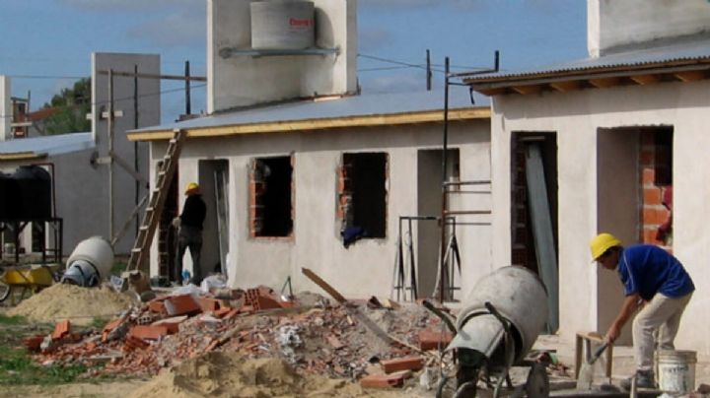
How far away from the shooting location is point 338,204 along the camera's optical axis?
963 inches

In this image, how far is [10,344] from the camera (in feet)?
62.7

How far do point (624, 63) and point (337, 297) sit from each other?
175 inches

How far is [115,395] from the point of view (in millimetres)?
14477

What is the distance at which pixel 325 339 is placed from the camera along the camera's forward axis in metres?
16.6

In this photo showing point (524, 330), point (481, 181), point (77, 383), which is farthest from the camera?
point (481, 181)

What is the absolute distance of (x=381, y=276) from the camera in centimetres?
2323

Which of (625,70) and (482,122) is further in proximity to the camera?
(482,122)

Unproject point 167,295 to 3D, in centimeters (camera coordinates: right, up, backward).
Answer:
(-301, -154, -2311)

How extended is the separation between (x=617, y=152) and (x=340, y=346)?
13.3 ft

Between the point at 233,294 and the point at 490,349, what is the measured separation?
10203mm

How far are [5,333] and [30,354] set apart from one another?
233 centimetres

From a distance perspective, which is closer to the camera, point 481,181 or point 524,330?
point 524,330

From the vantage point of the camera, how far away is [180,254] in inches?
1070

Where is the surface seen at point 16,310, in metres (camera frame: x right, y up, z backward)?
(-5.29, -1.75, -22.52)

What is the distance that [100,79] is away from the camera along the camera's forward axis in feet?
127

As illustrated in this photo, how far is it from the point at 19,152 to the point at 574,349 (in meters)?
25.0

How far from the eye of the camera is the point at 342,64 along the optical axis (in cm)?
2958

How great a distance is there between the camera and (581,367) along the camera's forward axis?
44.5 ft

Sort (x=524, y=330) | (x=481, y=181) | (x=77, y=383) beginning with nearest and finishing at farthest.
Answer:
1. (x=524, y=330)
2. (x=77, y=383)
3. (x=481, y=181)

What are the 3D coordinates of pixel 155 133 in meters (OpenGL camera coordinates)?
(-3.98, 1.31, -28.73)

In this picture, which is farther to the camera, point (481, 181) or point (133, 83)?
point (133, 83)

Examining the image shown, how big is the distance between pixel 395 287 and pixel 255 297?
4053 millimetres
